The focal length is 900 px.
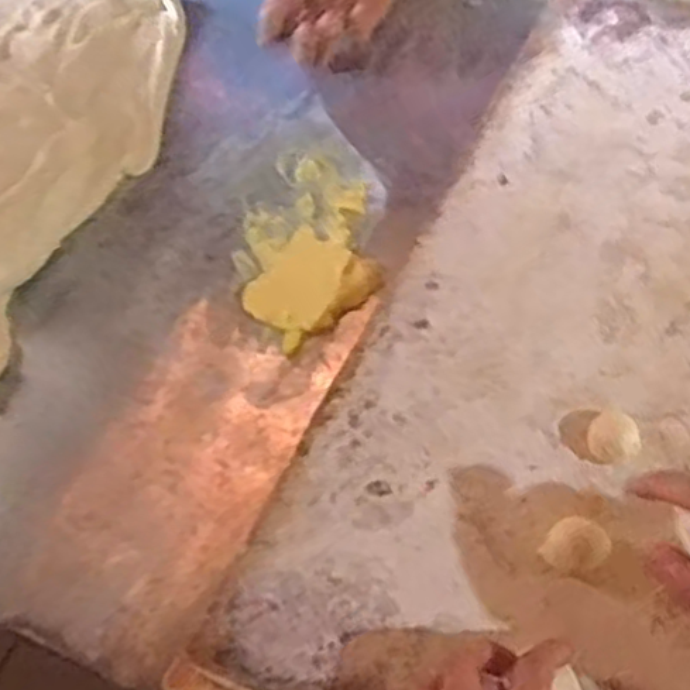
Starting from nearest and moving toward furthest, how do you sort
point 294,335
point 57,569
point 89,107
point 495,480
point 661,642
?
point 661,642, point 495,480, point 57,569, point 294,335, point 89,107

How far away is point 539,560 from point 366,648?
0.107m

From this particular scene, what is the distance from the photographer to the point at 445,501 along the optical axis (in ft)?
1.731

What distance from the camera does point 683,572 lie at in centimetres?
39.2

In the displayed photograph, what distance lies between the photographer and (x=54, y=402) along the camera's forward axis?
663 millimetres

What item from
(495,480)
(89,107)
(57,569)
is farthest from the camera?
(89,107)

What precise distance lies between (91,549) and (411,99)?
0.442 metres

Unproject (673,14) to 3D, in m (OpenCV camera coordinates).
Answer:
(0.264, -0.265, 0.693)

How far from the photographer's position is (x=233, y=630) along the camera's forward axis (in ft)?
1.682

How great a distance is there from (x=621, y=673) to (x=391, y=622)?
0.424ft

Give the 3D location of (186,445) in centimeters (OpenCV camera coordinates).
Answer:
(-10.1, 6.7, 63.0)

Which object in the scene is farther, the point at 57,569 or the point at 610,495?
the point at 57,569

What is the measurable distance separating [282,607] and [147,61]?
0.491 metres

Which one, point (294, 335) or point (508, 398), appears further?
point (294, 335)

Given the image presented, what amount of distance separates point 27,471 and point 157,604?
136mm

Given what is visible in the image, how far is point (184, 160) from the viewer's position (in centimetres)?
76.7

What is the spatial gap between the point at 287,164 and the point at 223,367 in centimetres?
17.4

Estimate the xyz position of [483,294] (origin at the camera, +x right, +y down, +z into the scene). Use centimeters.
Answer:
(9.4, -3.4, 59.7)

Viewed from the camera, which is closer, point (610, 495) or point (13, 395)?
point (610, 495)

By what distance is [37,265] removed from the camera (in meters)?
0.718

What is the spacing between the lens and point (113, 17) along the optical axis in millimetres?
815

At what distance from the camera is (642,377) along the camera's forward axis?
55.1cm

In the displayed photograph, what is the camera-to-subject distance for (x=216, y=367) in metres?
0.656
